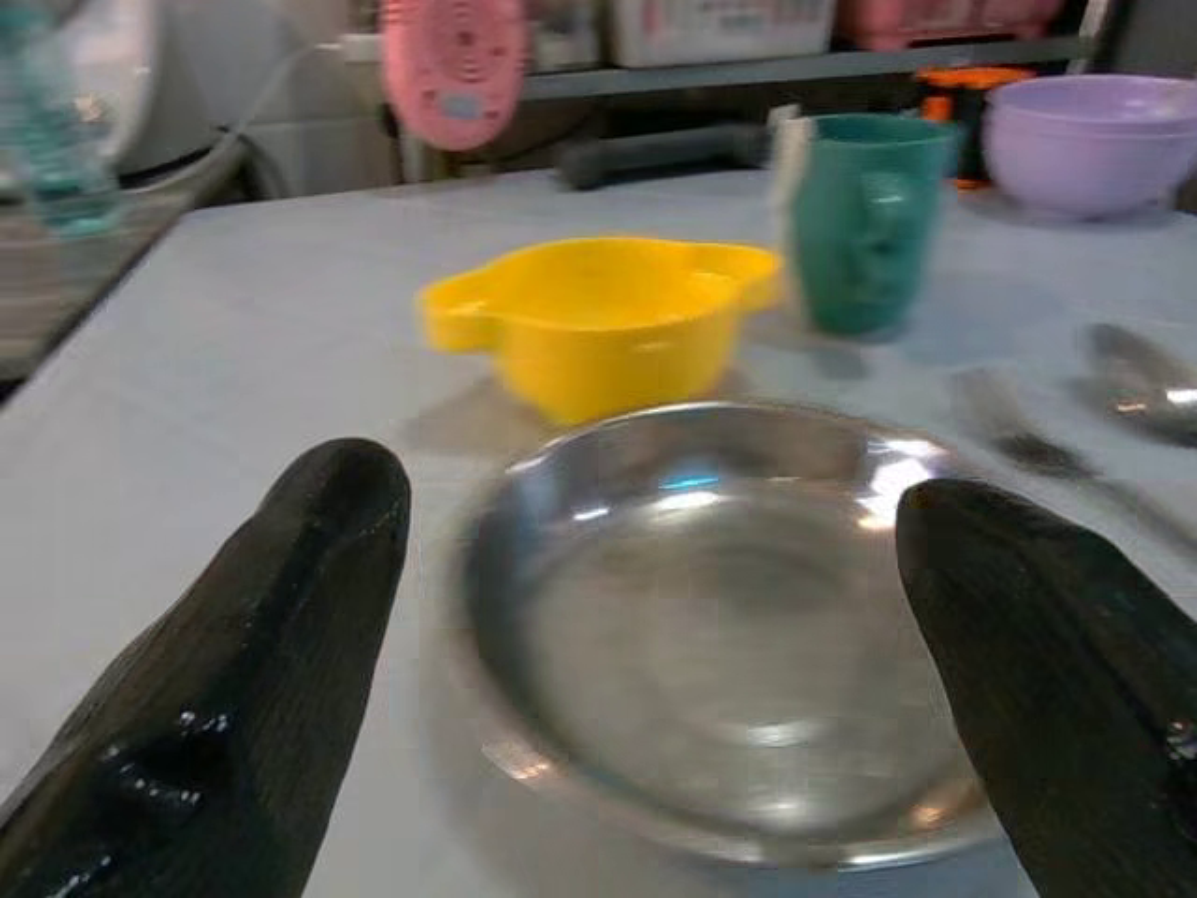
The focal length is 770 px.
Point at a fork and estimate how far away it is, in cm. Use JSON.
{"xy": [982, 401], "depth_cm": 32.3}
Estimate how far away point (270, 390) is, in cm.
36.3
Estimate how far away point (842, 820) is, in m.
0.166
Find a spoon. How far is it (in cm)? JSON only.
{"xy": [1149, 388], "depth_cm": 29.4}
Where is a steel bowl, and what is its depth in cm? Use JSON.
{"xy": [687, 644], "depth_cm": 21.3}
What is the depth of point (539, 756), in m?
0.153
